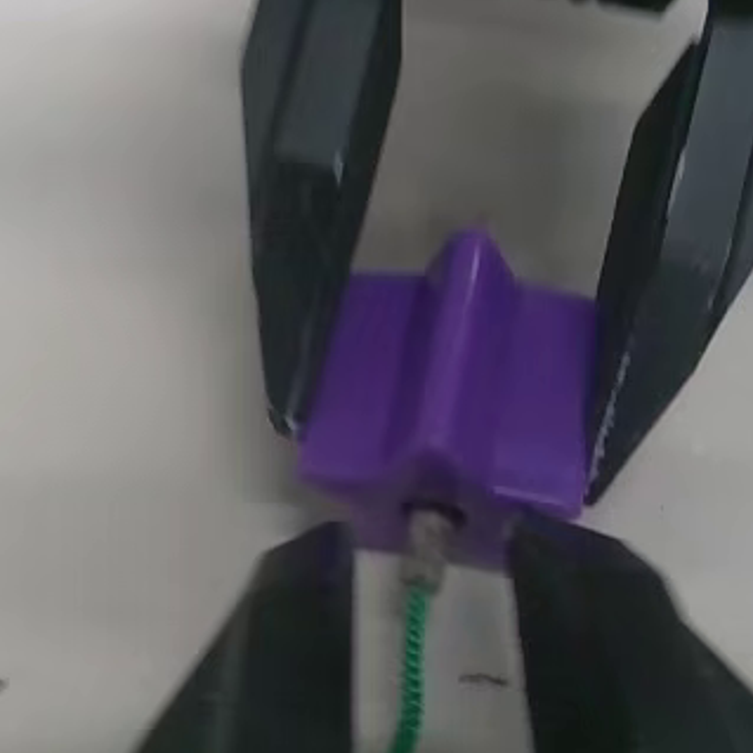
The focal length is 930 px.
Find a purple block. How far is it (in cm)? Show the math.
Pixel: (456, 371)
Edges: (436, 503), (479, 235)
Span in pixels = √((479 - 436)² + (503 - 235)²) = 271 px
Physical span ≈ 3.2 cm
Distance from the camera = focal length × physical span / span in pixels = 930 × 3.2 / 271 = 11.0 cm
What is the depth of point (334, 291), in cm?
10.5
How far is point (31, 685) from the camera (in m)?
0.106
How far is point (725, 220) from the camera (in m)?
0.095
